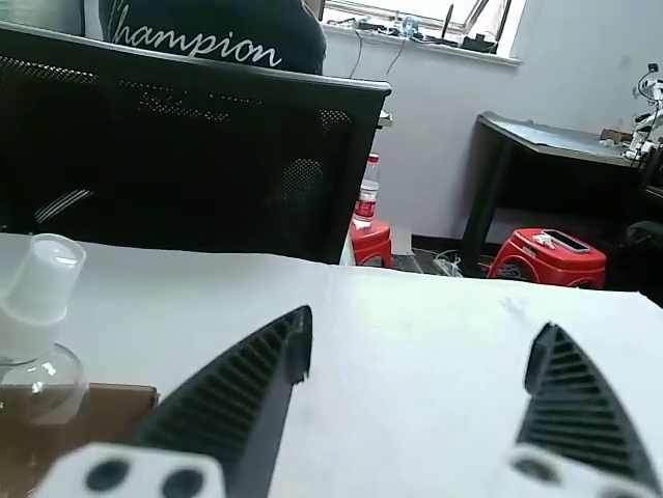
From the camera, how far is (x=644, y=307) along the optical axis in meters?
0.53

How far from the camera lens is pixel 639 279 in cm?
156.8

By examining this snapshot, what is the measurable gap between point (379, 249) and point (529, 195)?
38.12 inches

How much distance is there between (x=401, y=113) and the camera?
2060mm

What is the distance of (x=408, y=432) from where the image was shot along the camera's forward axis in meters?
0.30

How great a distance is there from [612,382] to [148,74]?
1.576 ft

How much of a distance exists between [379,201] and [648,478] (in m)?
2.15

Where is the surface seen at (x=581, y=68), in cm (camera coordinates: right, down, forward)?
(113.2, -81.5, 210.1)

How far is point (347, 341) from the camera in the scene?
1.260 ft

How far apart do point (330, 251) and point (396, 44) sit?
5.238ft

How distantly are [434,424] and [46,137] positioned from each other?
46.8cm

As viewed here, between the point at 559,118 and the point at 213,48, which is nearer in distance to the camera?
the point at 213,48

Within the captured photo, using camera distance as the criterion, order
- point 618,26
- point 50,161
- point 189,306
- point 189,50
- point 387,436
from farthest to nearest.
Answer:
point 618,26, point 189,50, point 50,161, point 189,306, point 387,436

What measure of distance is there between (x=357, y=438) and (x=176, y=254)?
269mm

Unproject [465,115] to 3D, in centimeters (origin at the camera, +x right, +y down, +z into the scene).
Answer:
(60.4, -60.1, 210.0)

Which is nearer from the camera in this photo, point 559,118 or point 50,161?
point 50,161

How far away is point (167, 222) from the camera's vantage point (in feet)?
1.84

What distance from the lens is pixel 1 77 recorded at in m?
0.45

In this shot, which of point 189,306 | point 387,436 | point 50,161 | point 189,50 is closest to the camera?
point 387,436

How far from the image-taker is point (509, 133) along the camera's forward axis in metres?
1.87

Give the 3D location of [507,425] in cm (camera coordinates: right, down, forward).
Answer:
(12.3, 12.3, 32.4)

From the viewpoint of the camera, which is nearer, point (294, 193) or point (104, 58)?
point (104, 58)

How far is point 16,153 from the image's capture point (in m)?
0.51
